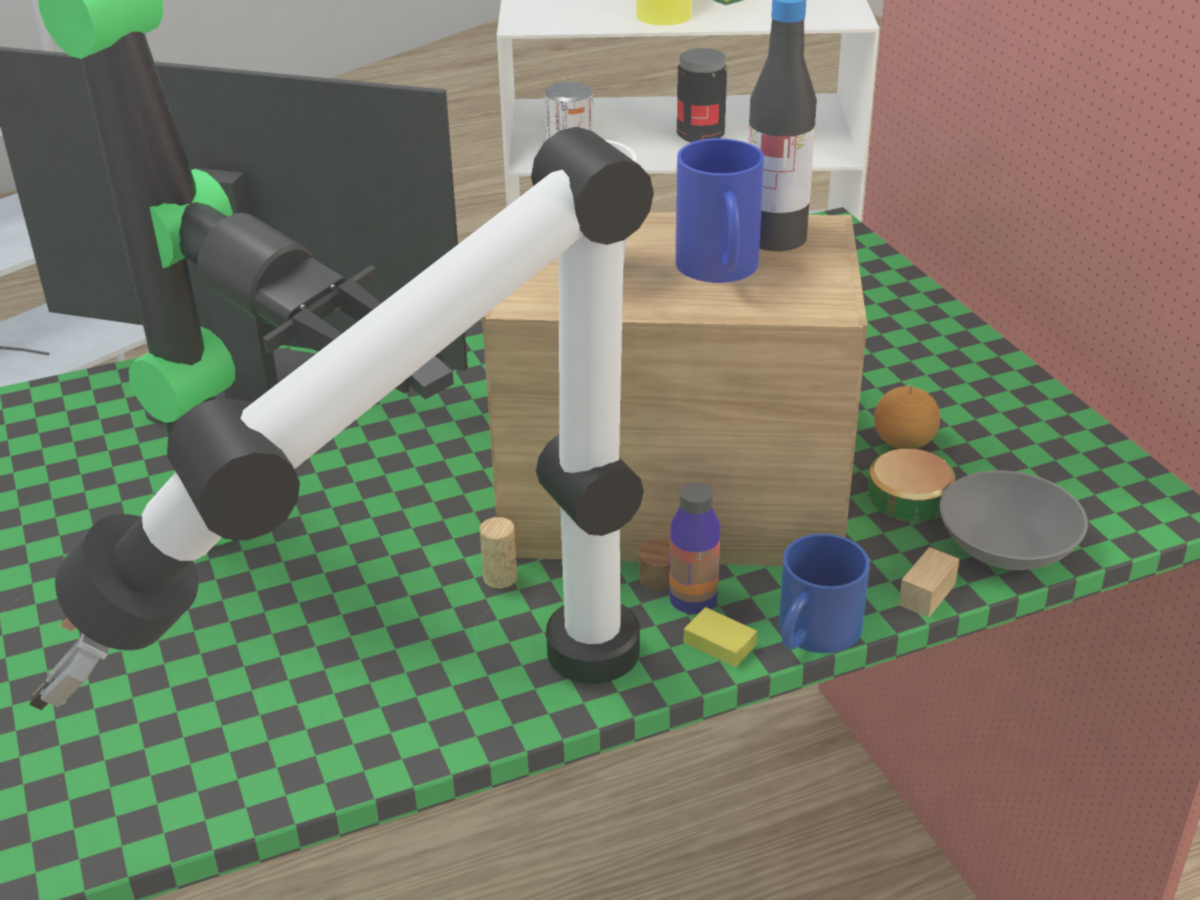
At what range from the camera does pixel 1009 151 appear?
1.772 meters

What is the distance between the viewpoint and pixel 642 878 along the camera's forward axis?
7.639 ft

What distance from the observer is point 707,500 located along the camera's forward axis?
1342 millimetres

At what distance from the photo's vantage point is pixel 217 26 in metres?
4.624

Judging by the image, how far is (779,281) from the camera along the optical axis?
1.367 meters

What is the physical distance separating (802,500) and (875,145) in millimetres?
805

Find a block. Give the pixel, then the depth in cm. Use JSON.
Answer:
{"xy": [928, 582], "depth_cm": 139.0}

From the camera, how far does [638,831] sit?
2.404 meters

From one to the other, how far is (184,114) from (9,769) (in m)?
0.668

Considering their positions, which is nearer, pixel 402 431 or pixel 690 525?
pixel 690 525

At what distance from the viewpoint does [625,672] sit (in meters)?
1.336

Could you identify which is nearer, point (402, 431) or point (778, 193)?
point (778, 193)

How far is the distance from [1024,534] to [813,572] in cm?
23.9

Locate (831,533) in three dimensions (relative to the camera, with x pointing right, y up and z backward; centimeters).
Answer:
(22.0, -7.9, -143.3)

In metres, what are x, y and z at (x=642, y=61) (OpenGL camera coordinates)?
(0.143, 1.310, -5.086)

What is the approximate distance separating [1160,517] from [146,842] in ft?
3.296

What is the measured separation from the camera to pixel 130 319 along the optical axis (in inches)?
67.18
